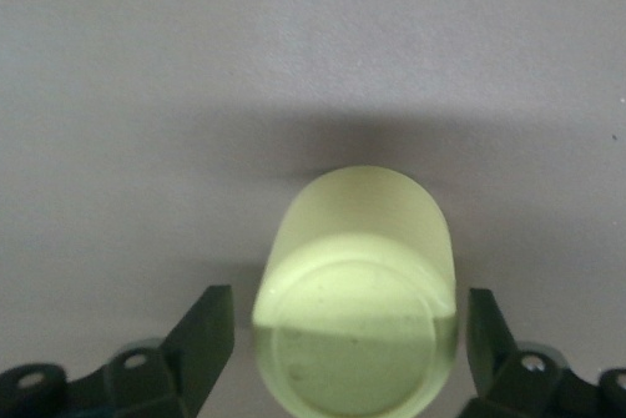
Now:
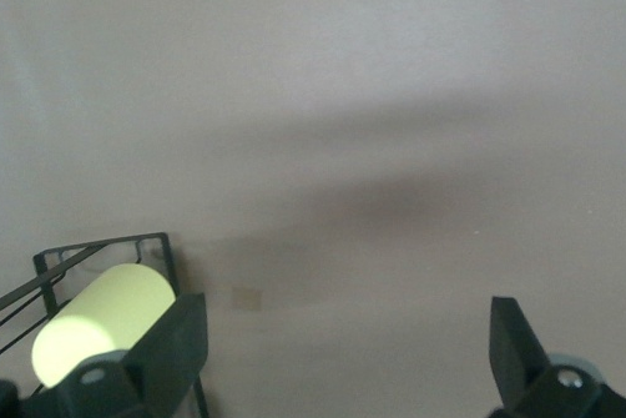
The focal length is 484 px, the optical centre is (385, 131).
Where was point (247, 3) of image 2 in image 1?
out of view
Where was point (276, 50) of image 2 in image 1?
out of view
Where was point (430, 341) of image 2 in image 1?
out of view
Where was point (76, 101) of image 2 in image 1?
out of view
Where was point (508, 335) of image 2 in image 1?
on the gripper
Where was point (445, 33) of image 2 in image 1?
[172, 150]
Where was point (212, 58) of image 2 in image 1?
out of view
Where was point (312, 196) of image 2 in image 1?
out of view
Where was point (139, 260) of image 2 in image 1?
out of view
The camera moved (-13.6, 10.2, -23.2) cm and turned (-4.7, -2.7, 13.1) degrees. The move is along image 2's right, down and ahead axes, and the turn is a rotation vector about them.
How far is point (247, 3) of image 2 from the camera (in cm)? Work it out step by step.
Same point in image 1: out of view, so can't triangulate
Depth: about 44.5 cm
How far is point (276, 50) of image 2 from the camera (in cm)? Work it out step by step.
Same point in image 1: out of view, so can't triangulate
Depth: about 44.9 cm
